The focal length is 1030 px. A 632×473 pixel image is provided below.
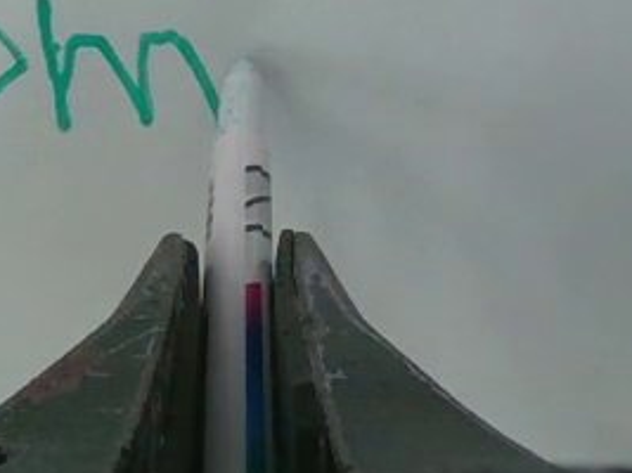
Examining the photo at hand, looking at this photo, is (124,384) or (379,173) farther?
(379,173)

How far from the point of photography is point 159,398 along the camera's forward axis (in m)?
0.088

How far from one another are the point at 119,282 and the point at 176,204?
34 mm

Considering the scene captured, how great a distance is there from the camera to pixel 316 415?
0.275 ft

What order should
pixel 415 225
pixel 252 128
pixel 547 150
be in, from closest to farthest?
pixel 252 128 → pixel 547 150 → pixel 415 225

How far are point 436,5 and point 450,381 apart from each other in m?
0.106

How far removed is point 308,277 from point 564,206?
0.112m

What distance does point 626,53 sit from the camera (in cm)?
19.1

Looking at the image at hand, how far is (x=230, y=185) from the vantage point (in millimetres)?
164

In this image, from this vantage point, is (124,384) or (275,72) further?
(275,72)

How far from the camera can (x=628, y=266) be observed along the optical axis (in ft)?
0.738

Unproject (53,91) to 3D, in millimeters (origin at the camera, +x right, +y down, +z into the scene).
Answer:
(-59, -32, 224)

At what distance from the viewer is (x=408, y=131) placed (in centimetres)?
21.3

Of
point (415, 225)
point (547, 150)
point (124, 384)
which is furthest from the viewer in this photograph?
point (415, 225)

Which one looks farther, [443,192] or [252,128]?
[443,192]

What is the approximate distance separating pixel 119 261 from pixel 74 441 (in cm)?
18.4

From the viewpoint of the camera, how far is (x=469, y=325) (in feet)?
0.812

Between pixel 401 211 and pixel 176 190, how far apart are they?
0.052 meters

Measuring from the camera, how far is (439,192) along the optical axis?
0.730ft

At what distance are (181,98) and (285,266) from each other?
10.2 cm

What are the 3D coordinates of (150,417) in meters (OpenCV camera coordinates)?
(-0.013, 0.014, 0.083)

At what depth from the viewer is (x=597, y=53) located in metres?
0.193

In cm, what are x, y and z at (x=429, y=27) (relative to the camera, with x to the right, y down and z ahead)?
(2.2, -4.1, 19.6)
